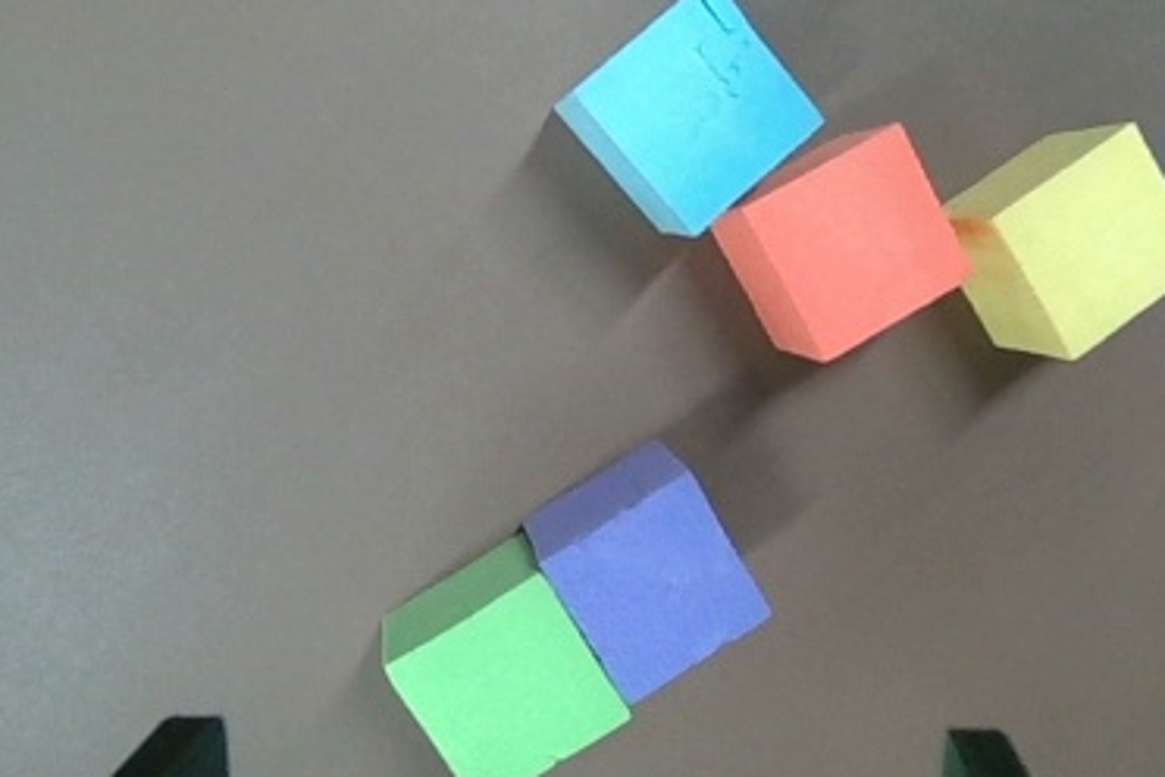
Reading this photo right to left, which comes first, the purple block seen at (649, 578) or the orange cube seen at (837, 249)?
The orange cube.
Cropping away the lower part of the picture bit by bit, which of the orange cube seen at (837, 249) or the purple block seen at (649, 578) is the last to remain?
The orange cube.
Dragging the mouse pointer from the orange cube seen at (837, 249) to the green cube seen at (490, 665) in this image, which way would it move, right or left?
Left.
